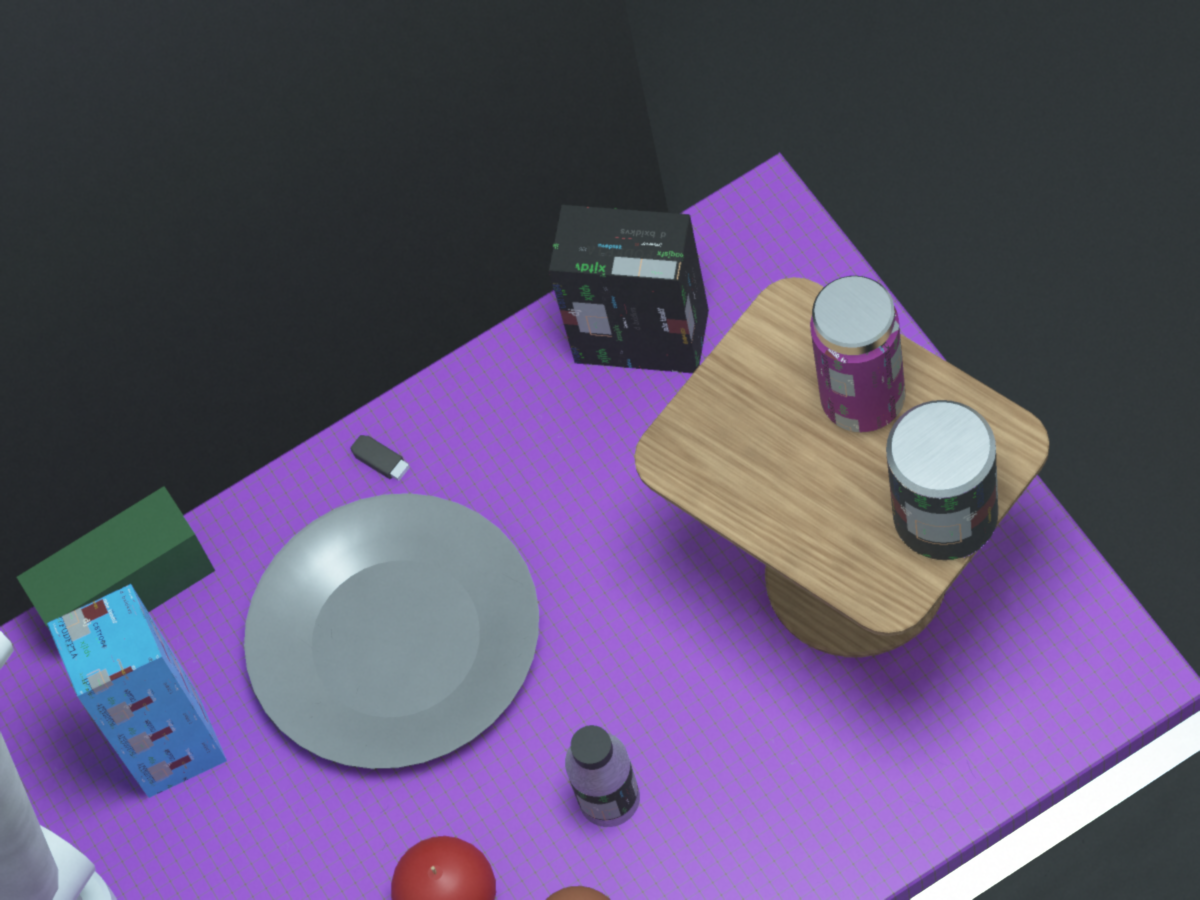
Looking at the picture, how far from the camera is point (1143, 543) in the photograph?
3433mm

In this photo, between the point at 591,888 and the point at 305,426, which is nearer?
the point at 591,888

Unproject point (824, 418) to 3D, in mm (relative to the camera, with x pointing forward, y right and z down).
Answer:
(2337, 162, -23)

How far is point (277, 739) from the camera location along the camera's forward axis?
251.5 cm

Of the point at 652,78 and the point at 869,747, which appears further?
the point at 652,78

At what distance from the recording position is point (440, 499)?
2565 millimetres

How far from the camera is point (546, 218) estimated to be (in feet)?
10.331

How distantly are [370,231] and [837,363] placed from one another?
86.2 cm

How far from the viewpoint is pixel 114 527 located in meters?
2.538

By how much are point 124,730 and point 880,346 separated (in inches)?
24.96

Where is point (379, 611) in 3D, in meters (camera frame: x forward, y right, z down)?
(2.549, -0.173, 0.127)

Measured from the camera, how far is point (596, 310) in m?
2.542

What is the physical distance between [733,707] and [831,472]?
9.89 inches

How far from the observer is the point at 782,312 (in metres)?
2.380

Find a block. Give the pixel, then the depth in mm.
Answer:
(121, 559), 2524 mm

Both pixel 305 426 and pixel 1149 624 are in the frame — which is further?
pixel 305 426

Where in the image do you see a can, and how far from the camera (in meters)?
(943, 479), 2.181 meters

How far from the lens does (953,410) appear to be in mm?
2203

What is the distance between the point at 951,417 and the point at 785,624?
1.143 feet
